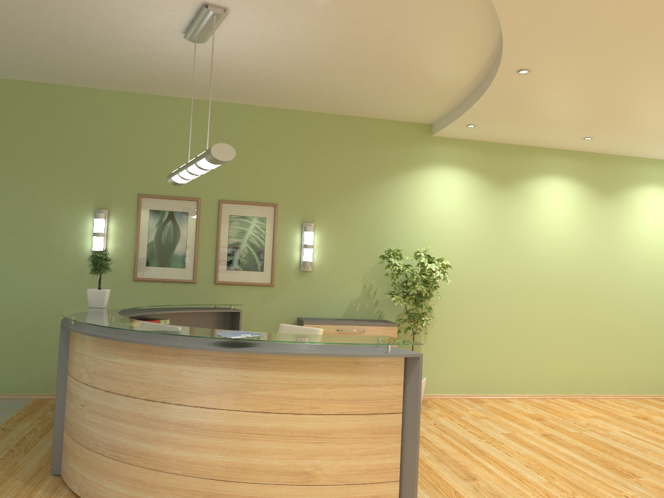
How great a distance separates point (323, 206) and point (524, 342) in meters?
3.22

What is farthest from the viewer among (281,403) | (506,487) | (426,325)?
(426,325)

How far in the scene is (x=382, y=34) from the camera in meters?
4.72

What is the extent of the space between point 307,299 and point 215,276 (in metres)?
1.13

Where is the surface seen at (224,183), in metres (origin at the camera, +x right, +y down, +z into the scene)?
(-1.28, -0.77, 6.82)

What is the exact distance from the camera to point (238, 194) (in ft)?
22.5

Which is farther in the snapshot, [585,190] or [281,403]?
[585,190]

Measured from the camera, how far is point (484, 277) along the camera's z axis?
749cm

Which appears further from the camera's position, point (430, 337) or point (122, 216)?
point (430, 337)

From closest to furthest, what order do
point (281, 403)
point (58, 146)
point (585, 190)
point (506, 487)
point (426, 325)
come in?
point (281, 403), point (506, 487), point (58, 146), point (426, 325), point (585, 190)

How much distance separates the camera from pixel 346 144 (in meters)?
7.15

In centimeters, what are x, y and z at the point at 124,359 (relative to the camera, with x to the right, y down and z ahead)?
(-125, 67, 346)

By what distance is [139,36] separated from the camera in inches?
197

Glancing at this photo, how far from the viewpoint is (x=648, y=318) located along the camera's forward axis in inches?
315

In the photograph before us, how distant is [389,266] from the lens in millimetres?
6803

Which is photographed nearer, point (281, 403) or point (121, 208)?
point (281, 403)

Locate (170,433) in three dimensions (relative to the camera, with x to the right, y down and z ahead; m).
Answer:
(-0.92, 1.05, 3.28)

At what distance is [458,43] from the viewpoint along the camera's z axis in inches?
190

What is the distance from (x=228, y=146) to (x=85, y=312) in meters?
1.69

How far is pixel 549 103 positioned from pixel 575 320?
3.28 metres

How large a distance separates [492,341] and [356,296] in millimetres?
1927

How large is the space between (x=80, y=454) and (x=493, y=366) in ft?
17.4

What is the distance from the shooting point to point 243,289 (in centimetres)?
683
